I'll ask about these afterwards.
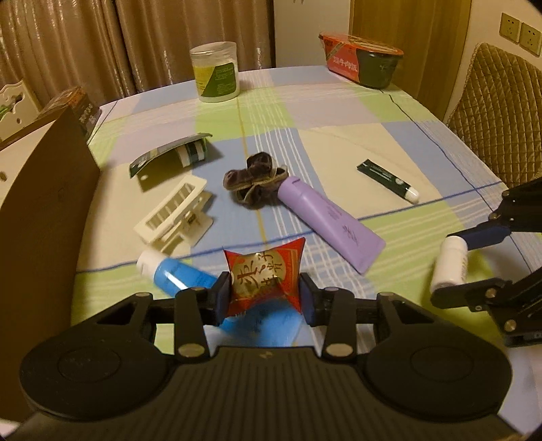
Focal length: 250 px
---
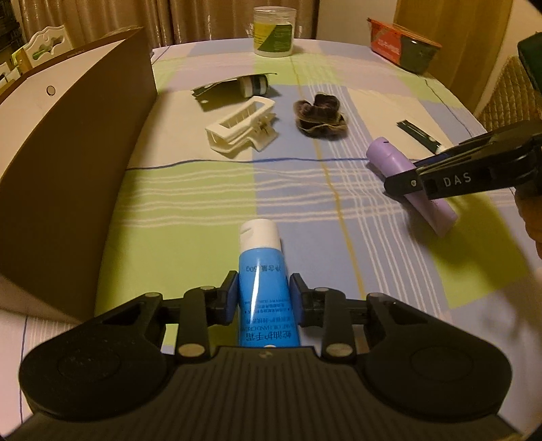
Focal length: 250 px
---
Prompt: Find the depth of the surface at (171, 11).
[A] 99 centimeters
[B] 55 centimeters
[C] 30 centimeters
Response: A

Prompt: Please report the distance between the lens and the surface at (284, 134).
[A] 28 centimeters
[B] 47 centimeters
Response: A

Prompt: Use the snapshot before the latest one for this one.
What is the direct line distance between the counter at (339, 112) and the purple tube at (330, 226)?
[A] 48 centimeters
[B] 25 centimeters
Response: B

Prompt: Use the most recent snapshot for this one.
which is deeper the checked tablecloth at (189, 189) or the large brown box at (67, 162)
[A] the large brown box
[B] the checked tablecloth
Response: B

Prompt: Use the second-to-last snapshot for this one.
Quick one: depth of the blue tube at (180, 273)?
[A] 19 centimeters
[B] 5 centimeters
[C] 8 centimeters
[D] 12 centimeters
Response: A

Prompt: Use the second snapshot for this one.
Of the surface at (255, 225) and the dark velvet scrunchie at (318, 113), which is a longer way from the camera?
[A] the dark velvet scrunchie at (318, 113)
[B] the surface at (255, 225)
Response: A

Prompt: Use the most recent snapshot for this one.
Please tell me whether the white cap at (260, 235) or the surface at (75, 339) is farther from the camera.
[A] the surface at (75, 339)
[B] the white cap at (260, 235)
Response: B

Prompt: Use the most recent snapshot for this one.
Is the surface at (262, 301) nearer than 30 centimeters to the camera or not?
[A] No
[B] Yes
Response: B

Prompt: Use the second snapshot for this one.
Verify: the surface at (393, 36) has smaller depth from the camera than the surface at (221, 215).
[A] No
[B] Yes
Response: A

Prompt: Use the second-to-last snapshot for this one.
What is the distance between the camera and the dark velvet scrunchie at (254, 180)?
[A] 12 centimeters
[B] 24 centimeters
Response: B

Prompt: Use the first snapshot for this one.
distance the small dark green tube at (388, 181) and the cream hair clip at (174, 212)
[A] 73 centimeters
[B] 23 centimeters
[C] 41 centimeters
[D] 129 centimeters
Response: B

